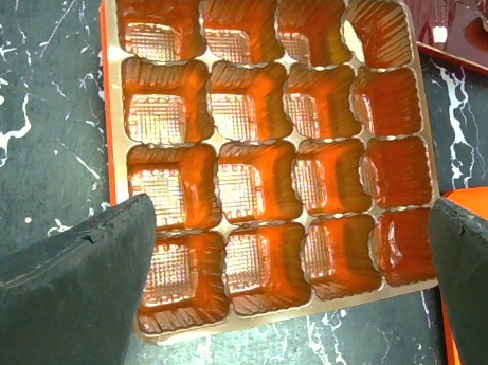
In order to align with the orange compartmented box at (x=270, y=130), should the arm translate left or right?

left

From the wrist camera view, how far is the dark red tray at (x=469, y=49) from the fingertips?

around 11.6 in

How far into the scene is the orange compartmented box at (x=270, y=130), counting from the camera?

around 10.9 in

